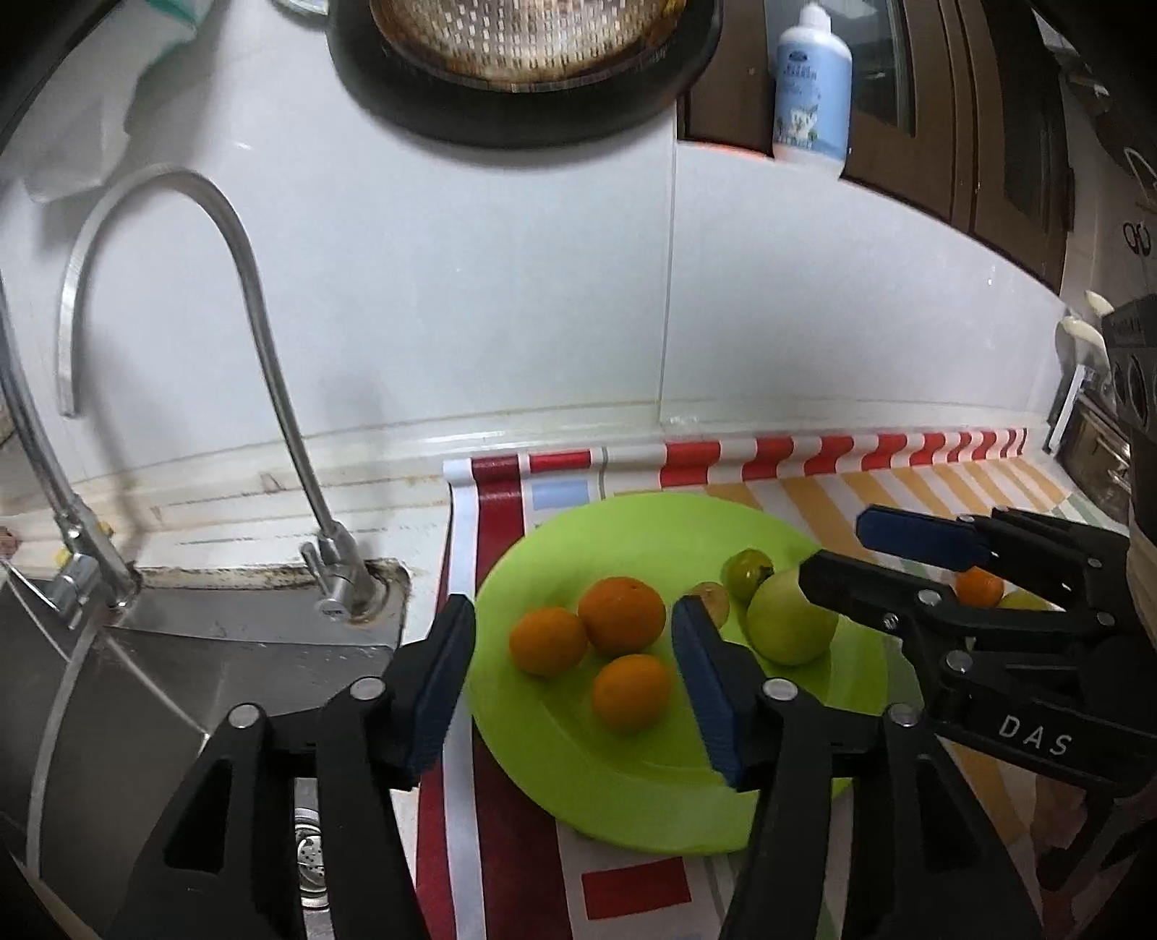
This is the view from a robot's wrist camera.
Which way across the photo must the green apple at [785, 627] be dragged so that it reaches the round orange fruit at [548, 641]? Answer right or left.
left
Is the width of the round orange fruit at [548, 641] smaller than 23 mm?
no
